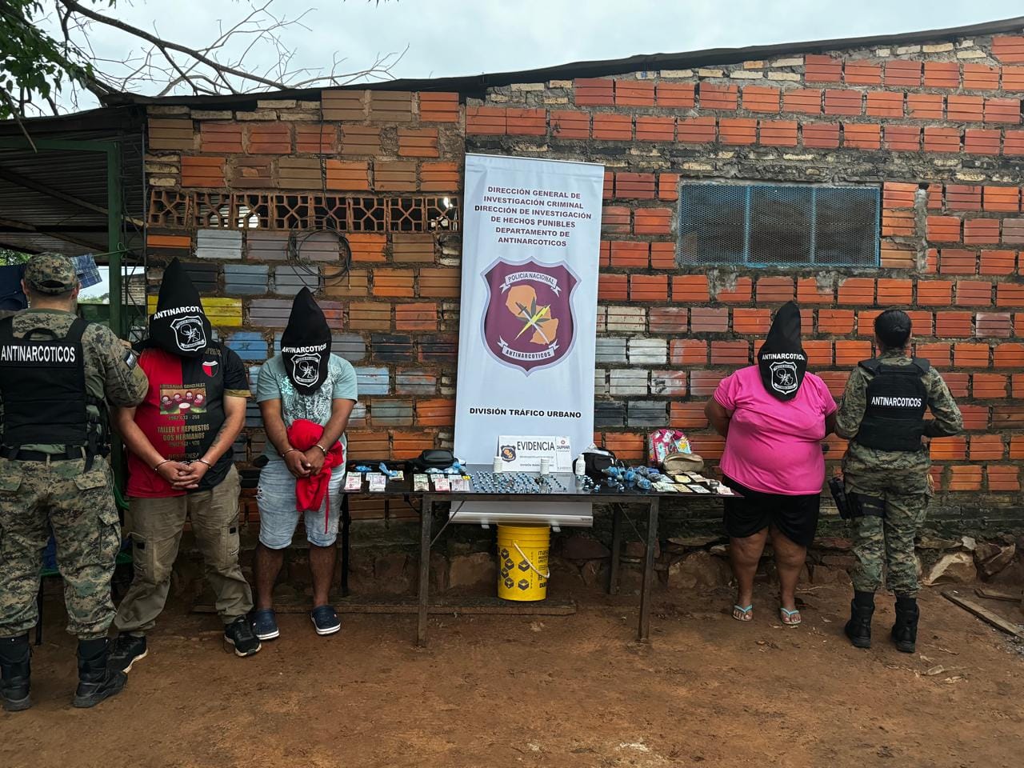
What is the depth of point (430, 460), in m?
4.367
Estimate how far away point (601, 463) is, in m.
4.367
